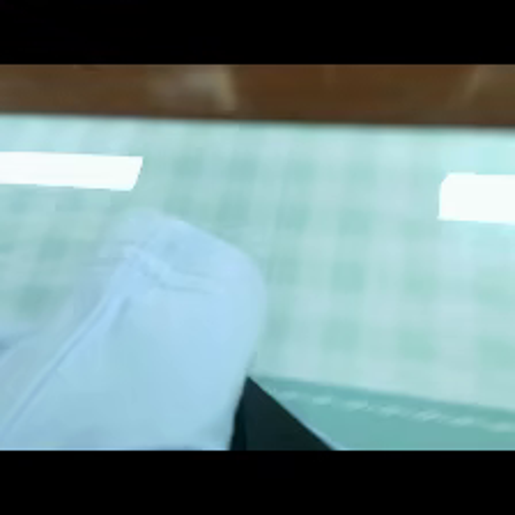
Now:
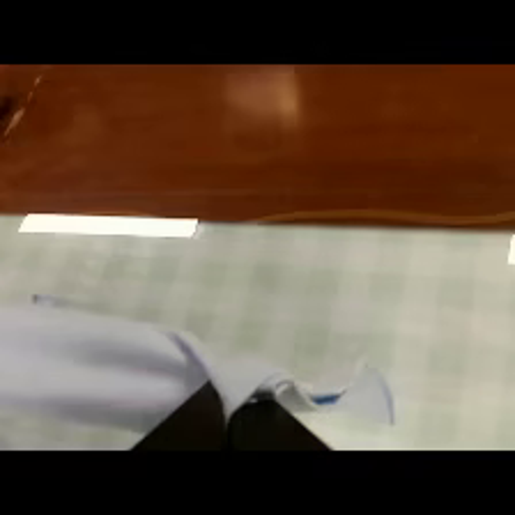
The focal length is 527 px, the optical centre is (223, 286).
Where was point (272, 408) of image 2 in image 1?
on the gripper
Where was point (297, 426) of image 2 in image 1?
on the gripper
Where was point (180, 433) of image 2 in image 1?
on the gripper
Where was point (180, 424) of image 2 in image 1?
on the gripper
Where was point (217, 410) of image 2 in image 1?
on the gripper
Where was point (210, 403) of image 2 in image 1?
on the gripper
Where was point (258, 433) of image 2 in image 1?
on the gripper
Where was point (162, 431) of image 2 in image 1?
on the gripper
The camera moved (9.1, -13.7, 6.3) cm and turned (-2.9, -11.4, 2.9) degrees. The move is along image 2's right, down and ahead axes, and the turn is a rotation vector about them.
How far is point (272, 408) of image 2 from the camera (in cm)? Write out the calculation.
Match in image 1: it moves with the camera, so can't triangulate
Estimated depth ≈ 15.9 cm
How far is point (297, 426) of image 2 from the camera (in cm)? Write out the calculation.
Match in image 1: it moves with the camera, so can't triangulate
Estimated depth ≈ 14.6 cm
